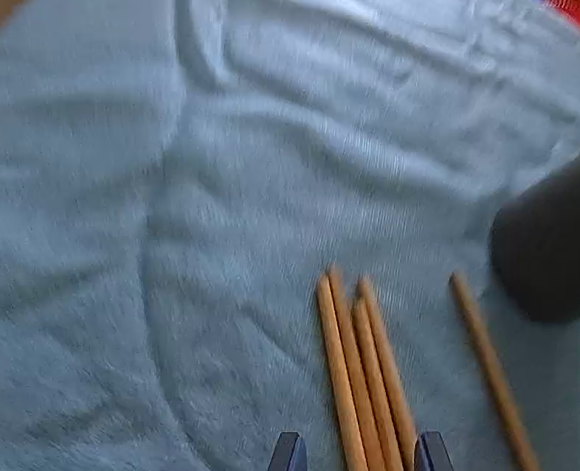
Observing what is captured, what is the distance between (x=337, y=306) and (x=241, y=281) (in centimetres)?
4.0

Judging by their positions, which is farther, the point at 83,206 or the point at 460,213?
the point at 460,213

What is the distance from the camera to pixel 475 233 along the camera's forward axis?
22.0 centimetres

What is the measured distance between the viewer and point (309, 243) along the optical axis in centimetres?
19.3

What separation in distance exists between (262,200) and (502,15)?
311 millimetres

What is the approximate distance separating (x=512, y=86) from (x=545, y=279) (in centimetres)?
17.6

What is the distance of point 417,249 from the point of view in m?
0.206

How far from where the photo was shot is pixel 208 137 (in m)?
0.204

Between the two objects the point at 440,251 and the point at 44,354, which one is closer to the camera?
the point at 44,354

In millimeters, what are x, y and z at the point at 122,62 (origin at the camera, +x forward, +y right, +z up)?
(214, -88, 93)

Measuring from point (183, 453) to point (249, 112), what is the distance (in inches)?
6.08

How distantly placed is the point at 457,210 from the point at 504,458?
0.126 metres

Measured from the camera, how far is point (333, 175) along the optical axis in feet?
0.696

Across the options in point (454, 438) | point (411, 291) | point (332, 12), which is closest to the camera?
point (454, 438)

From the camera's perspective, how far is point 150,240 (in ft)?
0.579

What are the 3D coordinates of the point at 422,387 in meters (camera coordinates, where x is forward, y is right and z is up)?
(0.176, 0.055, -0.063)

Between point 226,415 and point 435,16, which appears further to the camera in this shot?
point 435,16

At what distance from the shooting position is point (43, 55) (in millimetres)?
205

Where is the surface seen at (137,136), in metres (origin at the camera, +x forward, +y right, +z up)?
(0.196, -0.069, 0.047)

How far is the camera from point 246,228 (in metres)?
0.189

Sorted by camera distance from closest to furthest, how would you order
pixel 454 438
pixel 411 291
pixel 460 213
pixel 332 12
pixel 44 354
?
pixel 44 354 → pixel 454 438 → pixel 411 291 → pixel 460 213 → pixel 332 12

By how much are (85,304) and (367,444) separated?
0.396 ft

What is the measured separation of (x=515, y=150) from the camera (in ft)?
0.854
